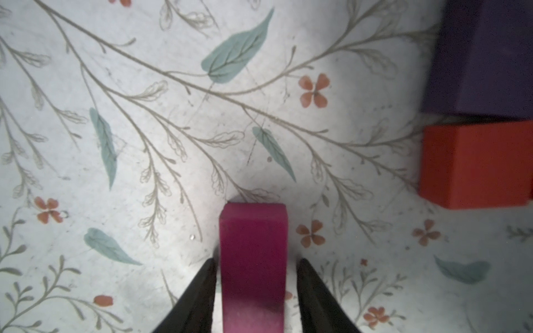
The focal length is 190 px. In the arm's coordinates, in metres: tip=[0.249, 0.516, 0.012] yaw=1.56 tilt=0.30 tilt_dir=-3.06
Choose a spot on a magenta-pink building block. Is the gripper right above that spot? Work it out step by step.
Magenta-pink building block: at (253, 245)
Going straight down, the gripper lands at: (259, 269)
Error right in the picture ≈ -0.002 m
Error up in the picture ≈ 0.023 m
Picture right, in the arm's axes = (cos(yaw), sin(yaw)) = (cos(1.56), sin(1.56)) = (0.011, 1.000)
Picture up, in the arm's axes = (-sin(yaw), cos(yaw)) = (-1.000, 0.011)
Move = error right · picture right + error up · picture up = -0.002 · (0.011, 1.000) + 0.023 · (-1.000, 0.011) = (-0.023, -0.002) m
New position = tip + move = (0.249, 0.516) + (-0.023, -0.002) = (0.226, 0.514) m
Length of the move = √((-0.023)² + (-0.002)²) = 0.023 m
Lined up (within 0.02 m)? 0.023 ≥ 0.02, so no
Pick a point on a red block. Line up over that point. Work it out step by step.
Red block: at (475, 164)
Going straight down, the gripper lands at: (259, 269)
Error right in the picture ≈ 0.076 m
Error up in the picture ≈ 0.055 m
Picture right, in the arm's axes = (cos(yaw), sin(yaw)) = (cos(1.56), sin(1.56)) = (0.011, 1.000)
Picture up, in the arm's axes = (-sin(yaw), cos(yaw)) = (-1.000, 0.011)
Move = error right · picture right + error up · picture up = 0.076 · (0.011, 1.000) + 0.055 · (-1.000, 0.011) = (-0.054, 0.077) m
New position = tip + move = (0.249, 0.516) + (-0.054, 0.077) = (0.195, 0.593) m
Length of the move = √((-0.054)² + 0.077²) = 0.094 m
Lined up before the move (within 0.02 m)? 0.094 ≥ 0.02, so no
